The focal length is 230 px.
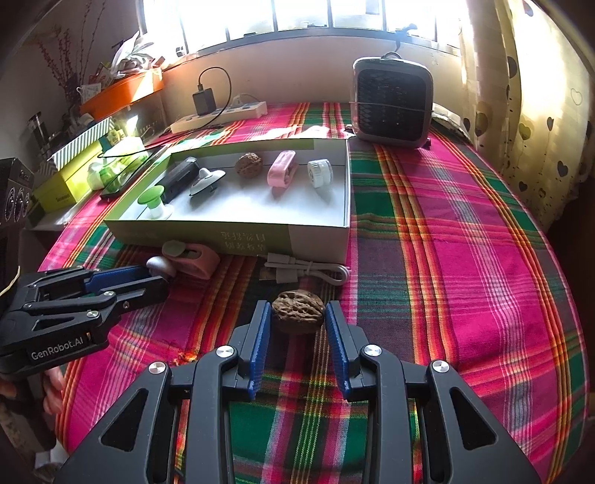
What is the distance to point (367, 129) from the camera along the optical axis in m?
0.279

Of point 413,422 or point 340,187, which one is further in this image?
point 340,187

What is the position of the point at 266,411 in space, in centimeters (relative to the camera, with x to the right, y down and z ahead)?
(-1.6, 8.6, 10.0)

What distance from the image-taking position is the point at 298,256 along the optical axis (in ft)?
0.518

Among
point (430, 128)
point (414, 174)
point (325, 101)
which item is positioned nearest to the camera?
point (414, 174)

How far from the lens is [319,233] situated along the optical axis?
0.140 meters

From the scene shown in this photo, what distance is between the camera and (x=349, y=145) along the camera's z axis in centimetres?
29.6

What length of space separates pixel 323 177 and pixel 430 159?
182mm

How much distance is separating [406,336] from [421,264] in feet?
0.194

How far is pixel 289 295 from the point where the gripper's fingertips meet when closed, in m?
0.013

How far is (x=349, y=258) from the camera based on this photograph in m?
0.165

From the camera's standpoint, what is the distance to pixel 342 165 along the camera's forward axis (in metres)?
0.248

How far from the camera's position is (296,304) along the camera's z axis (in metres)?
0.114

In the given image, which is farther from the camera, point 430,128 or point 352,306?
point 430,128

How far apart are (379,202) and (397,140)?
0.145 metres

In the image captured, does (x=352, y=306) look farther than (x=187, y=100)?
No

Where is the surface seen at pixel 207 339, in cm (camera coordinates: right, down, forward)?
(-5.6, 5.8, 13.1)

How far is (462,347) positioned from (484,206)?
177 mm

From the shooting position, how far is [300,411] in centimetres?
9.9

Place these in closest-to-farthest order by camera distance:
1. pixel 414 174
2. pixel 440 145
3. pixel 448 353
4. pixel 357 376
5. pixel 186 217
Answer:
pixel 357 376 < pixel 448 353 < pixel 186 217 < pixel 414 174 < pixel 440 145

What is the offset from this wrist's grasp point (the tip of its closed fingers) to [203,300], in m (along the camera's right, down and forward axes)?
(-0.066, 0.000, 0.021)

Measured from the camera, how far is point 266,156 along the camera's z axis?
255mm

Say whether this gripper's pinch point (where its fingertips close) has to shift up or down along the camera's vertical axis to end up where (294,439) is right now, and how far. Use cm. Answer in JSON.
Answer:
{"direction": "down", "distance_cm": 6.1}

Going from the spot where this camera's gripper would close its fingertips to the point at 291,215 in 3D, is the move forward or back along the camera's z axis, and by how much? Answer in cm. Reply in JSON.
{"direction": "forward", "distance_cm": 7.1}

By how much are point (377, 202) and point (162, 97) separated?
720 mm

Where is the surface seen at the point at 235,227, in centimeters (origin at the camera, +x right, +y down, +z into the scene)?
(-3.9, -1.4, 14.7)

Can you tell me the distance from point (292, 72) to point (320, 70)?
2.90 inches
